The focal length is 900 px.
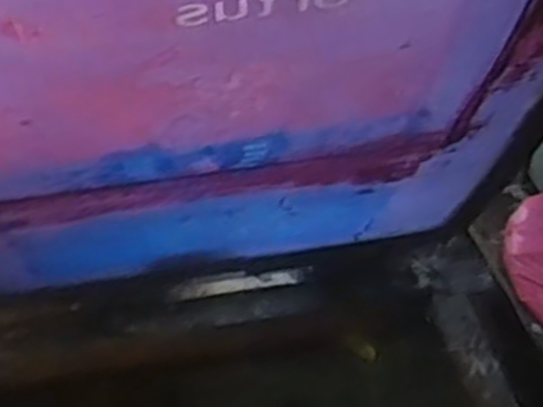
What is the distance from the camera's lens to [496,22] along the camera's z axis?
1.403 feet

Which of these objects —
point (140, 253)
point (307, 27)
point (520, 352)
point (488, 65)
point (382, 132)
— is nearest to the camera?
point (307, 27)

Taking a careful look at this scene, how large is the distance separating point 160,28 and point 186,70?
0.040 metres

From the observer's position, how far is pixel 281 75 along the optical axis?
0.436 m

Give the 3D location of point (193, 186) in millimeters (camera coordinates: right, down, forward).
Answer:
(-47, -10, 559)

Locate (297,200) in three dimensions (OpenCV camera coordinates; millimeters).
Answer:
(18, -1, 619)

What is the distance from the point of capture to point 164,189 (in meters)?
0.555

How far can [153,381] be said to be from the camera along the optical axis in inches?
42.10

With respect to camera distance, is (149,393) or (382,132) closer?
(382,132)

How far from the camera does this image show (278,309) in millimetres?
795

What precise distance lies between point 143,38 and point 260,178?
18.8cm

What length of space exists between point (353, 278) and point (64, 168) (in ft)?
1.161

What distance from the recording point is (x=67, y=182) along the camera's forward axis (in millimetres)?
512

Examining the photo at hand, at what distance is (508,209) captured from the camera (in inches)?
34.32

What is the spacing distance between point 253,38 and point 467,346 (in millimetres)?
440

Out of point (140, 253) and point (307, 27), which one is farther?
point (140, 253)

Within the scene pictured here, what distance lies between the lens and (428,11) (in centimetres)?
40.0

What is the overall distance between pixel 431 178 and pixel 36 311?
358mm

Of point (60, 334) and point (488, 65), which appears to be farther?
point (60, 334)

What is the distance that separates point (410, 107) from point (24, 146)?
20.2cm

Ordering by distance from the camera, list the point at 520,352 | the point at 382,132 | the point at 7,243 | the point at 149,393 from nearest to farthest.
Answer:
1. the point at 382,132
2. the point at 7,243
3. the point at 520,352
4. the point at 149,393

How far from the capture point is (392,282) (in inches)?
31.08

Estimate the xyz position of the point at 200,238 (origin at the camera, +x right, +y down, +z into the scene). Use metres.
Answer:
(-0.050, 0.025, 0.651)
